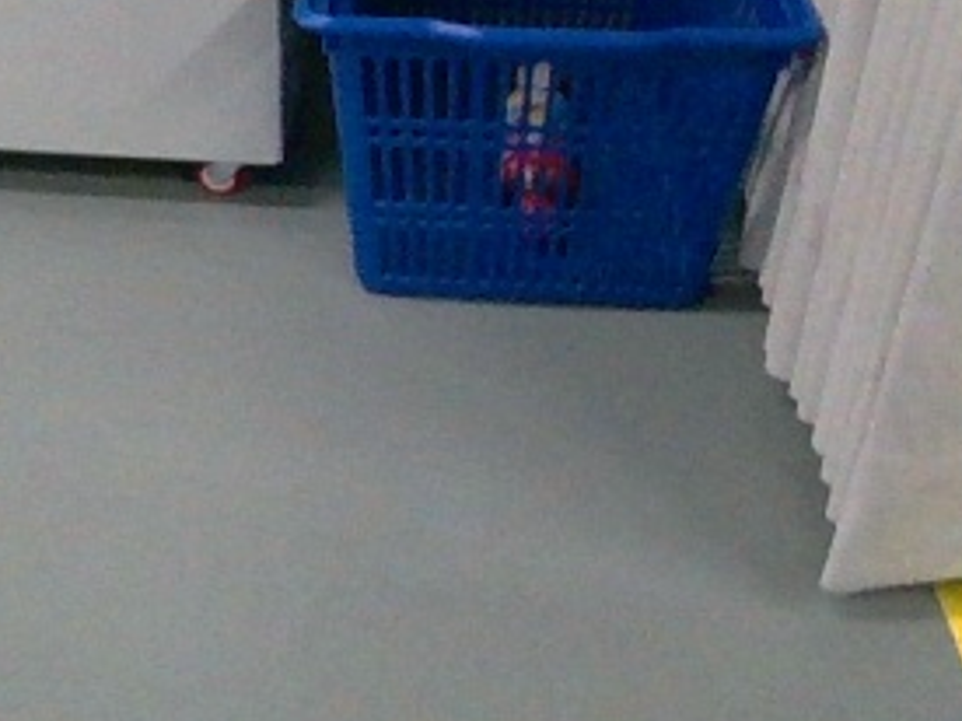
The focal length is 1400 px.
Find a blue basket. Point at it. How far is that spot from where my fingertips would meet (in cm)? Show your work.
Where the fingertips would meet: pixel (397, 501), depth ≈ 10.0 cm
Blue basket: pixel (540, 134), depth ≈ 97.4 cm
Forward = object depth − fingertip depth = 97.4 − 10.0 = 87.4 cm
Right of the fingertips ≈ 16.8 cm
Down from the fingertips ≈ -6.0 cm
Straight-line distance = √(forward² + right² + down²) = √(87.4² + 16.8² + (-6.0)²) = 89.2 cm
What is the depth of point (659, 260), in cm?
102.4
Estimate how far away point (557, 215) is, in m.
1.011
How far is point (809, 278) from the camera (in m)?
0.872
